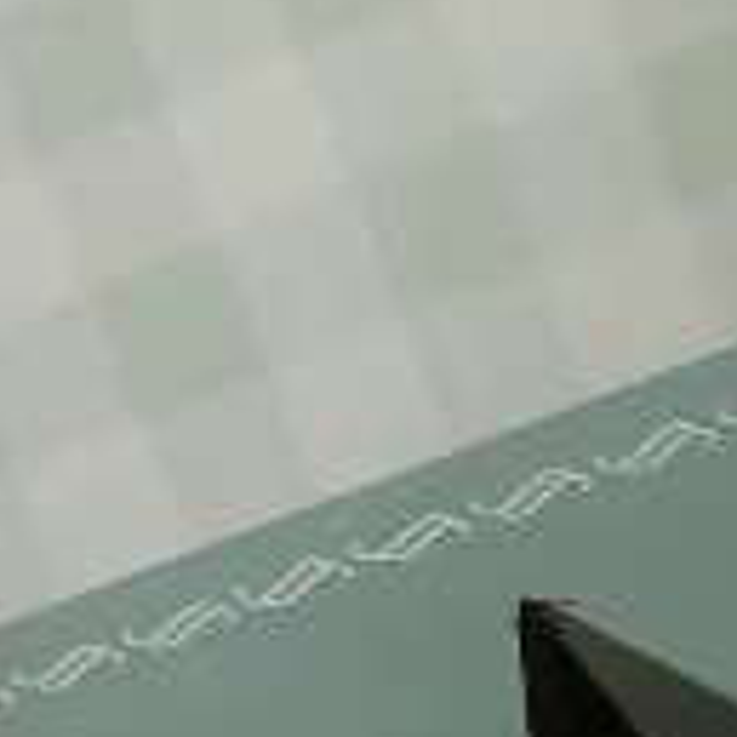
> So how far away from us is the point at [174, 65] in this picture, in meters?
Around 0.375m.
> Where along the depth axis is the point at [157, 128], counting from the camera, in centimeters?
Around 37.7cm.
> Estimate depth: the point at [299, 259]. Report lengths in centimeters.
Around 37.8cm.
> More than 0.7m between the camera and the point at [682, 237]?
No.
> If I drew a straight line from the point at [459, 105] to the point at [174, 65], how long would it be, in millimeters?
Around 78mm.
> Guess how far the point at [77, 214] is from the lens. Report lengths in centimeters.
Around 37.9cm.
